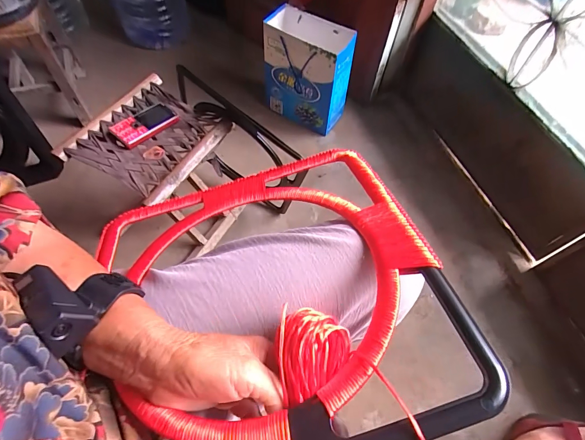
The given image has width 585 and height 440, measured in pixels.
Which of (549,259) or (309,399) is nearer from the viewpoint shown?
(309,399)

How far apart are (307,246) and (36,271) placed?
0.712ft

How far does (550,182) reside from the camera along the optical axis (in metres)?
0.784

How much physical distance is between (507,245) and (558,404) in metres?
0.374

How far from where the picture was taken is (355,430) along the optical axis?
0.680m

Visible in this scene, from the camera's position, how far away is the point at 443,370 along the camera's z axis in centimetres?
72.9

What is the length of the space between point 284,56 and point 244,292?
85.4cm

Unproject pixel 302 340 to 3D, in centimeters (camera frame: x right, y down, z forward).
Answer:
(0.7, 8.9, 24.5)

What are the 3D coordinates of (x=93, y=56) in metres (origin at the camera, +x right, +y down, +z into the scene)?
(-0.790, -0.648, 1.360)

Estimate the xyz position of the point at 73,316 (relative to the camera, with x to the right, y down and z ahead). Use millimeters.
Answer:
(-138, 61, 212)

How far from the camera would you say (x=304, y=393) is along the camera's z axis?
0.790ft

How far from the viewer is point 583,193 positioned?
713mm

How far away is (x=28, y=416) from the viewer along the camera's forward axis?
0.611ft

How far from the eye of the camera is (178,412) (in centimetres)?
25.0

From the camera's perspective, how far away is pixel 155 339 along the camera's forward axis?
24.1 centimetres

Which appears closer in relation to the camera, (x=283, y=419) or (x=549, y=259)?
(x=283, y=419)

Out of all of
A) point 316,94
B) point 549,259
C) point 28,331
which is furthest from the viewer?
point 316,94

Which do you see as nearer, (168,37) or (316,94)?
(316,94)

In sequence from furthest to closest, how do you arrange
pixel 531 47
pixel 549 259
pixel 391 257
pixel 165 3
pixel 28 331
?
pixel 165 3
pixel 549 259
pixel 531 47
pixel 391 257
pixel 28 331

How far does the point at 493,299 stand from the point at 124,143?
0.895 meters

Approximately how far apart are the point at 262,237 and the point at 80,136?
0.505m

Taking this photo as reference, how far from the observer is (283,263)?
31.9 centimetres

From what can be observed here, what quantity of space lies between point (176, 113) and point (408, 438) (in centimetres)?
71.8
